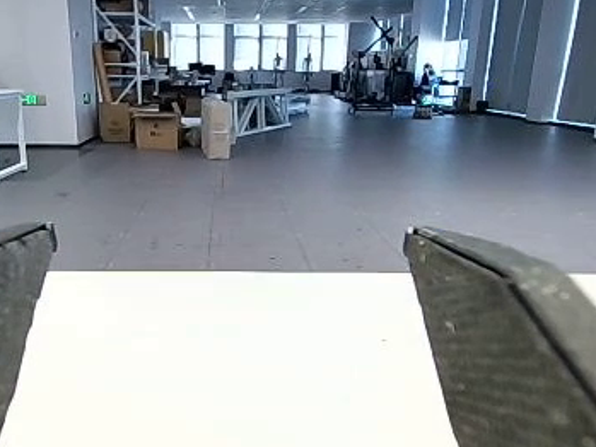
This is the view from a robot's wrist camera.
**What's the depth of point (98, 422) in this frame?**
27.5 cm.

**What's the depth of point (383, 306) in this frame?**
42.9 cm.

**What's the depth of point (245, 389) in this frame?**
31.2 cm.

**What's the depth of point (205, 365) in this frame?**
33.2 cm.

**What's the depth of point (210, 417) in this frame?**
28.5 cm.

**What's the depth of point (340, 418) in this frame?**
29.4 cm.

